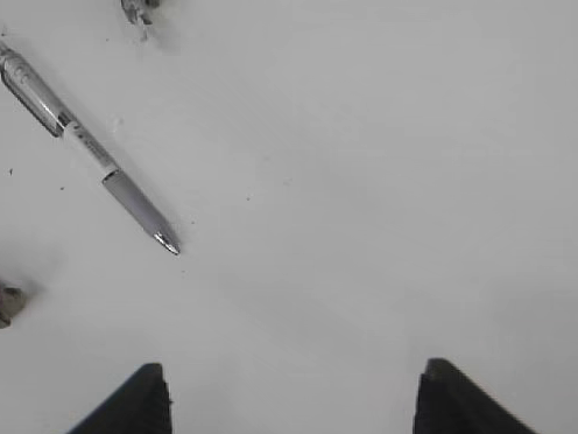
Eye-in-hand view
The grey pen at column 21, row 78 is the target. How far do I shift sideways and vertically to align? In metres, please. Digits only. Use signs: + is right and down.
(-0.137, -0.034)
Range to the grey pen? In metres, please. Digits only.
0.304
